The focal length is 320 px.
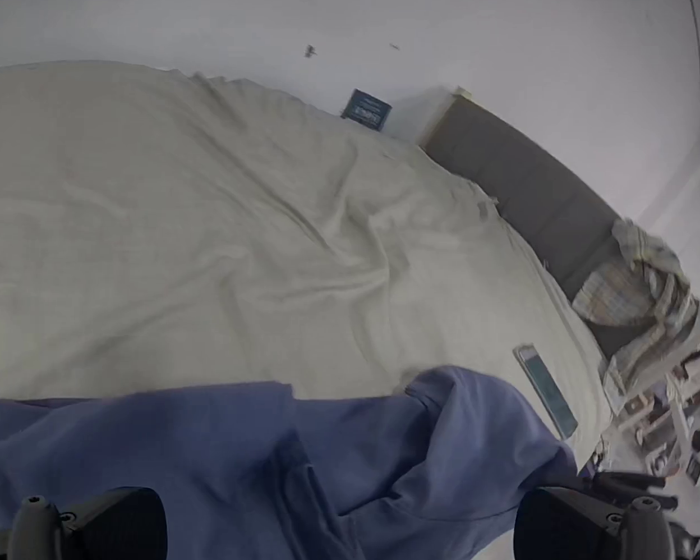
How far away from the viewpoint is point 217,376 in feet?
0.631

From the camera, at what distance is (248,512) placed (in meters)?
0.136

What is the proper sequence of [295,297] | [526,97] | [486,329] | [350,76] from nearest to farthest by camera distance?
[295,297]
[486,329]
[350,76]
[526,97]

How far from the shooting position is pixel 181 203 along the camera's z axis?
0.952ft

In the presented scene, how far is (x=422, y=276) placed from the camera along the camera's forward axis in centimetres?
42.6

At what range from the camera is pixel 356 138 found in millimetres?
842

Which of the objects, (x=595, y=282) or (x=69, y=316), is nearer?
(x=69, y=316)

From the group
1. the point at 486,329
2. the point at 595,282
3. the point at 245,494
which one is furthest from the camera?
the point at 595,282

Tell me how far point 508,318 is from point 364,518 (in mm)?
449

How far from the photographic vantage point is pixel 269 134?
53.1 cm

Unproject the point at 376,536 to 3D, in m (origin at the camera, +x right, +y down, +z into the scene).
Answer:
(0.018, 0.151, 0.148)

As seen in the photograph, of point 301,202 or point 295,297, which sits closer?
point 295,297

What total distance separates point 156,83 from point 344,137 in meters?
0.467

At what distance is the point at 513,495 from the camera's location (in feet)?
0.615

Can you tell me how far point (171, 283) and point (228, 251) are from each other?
66 mm

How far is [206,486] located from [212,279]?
0.161 metres

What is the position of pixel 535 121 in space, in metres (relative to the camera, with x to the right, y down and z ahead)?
(0.996, -0.899, 1.445)

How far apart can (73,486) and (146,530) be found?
3.37 inches

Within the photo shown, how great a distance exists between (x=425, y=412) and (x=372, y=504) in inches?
3.39

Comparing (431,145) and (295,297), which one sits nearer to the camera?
(295,297)

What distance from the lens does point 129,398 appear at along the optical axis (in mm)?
133

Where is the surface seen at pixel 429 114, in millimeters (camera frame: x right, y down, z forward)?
(340, -723, 1255)

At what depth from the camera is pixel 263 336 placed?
0.236 meters
